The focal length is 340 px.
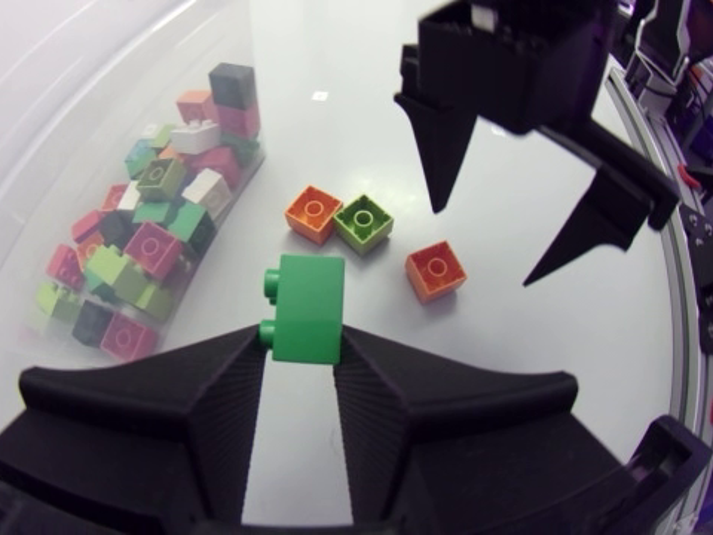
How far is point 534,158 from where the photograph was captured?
0.981ft

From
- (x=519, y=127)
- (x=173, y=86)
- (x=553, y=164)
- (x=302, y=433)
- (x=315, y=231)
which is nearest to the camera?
(x=519, y=127)

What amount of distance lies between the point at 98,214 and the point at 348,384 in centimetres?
13.2

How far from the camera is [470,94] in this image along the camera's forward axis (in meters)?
0.086

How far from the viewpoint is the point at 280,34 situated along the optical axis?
0.401 meters

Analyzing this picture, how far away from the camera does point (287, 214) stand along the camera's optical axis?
9.38 inches

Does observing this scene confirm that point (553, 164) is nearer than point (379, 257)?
No

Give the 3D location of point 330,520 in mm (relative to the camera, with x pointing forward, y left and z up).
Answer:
(173, 8, -164)

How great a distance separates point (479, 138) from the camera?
12.05 inches

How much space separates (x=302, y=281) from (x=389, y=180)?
0.199 metres

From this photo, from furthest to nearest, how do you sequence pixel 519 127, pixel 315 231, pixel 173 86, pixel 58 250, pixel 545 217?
pixel 545 217 > pixel 315 231 > pixel 173 86 > pixel 58 250 > pixel 519 127

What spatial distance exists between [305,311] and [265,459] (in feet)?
0.488

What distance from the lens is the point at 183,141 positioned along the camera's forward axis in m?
0.168

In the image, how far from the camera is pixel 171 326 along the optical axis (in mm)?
224

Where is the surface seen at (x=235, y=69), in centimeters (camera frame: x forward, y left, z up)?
(18.7, 7.7, 13.4)

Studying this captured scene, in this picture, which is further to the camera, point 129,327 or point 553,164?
point 553,164

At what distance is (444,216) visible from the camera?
26.7 cm

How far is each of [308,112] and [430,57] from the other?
0.261m

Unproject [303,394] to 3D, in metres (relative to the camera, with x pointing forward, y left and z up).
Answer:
(0.209, 0.032, -0.084)

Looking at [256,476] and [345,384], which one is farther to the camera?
[256,476]

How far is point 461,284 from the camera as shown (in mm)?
230

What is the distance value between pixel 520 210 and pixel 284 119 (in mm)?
245

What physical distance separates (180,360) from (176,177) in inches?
6.01
